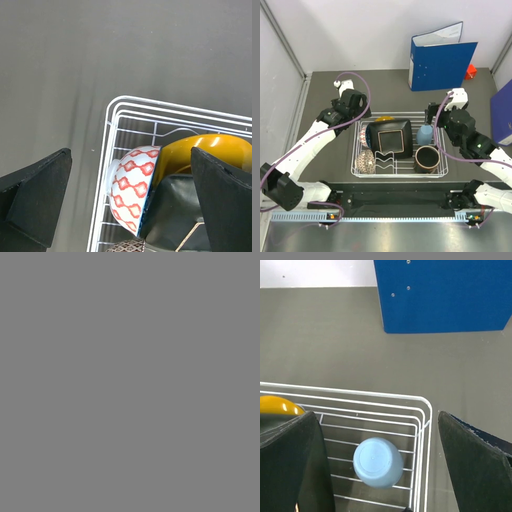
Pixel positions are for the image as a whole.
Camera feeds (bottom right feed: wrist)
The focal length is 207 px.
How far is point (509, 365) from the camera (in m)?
0.44
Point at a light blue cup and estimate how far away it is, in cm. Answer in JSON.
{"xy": [378, 461], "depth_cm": 26.7}
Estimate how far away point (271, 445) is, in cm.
8.8
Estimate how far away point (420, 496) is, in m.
0.35
